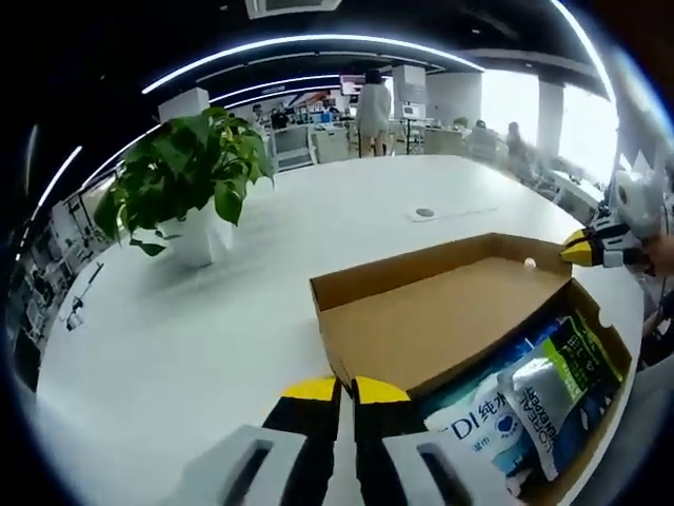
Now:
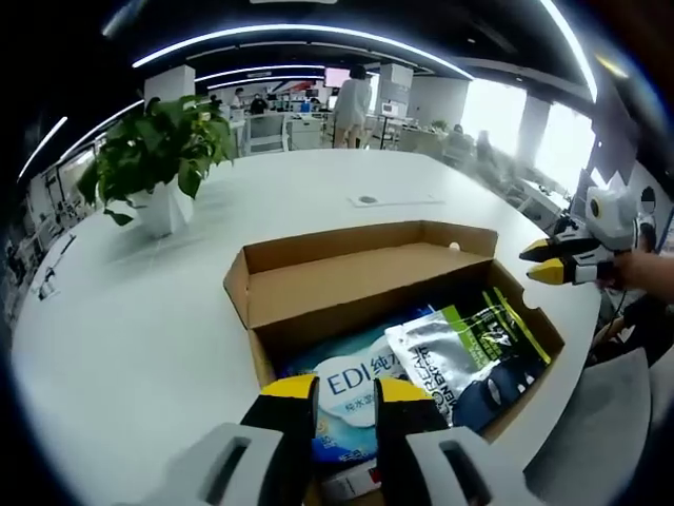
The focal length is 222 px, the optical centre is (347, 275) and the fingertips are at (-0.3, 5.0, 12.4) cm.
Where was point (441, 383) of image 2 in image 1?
[545, 421]
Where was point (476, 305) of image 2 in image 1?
[565, 332]
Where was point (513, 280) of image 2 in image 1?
[590, 300]
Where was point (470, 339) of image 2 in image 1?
[565, 371]
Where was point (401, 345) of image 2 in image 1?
[511, 388]
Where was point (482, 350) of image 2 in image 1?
[574, 380]
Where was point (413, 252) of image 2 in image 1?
[494, 274]
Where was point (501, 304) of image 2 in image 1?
[583, 327]
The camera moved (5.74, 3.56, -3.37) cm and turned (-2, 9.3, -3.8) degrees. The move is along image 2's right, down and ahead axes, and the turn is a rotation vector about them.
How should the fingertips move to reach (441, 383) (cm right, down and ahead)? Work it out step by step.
In image 1: (545, 421)
Lens distortion: too large to triangulate
Depth ≈ 15.2 cm
Right of the camera ≈ 7.5 cm
Down from the camera ≈ 8.7 cm
Offset = (right, down, depth) - fingertips = (7.5, 8.7, 15.2) - (-0.3, 5.0, 12.4) = (7.8, 3.7, 2.8) cm
Between the fingers? no
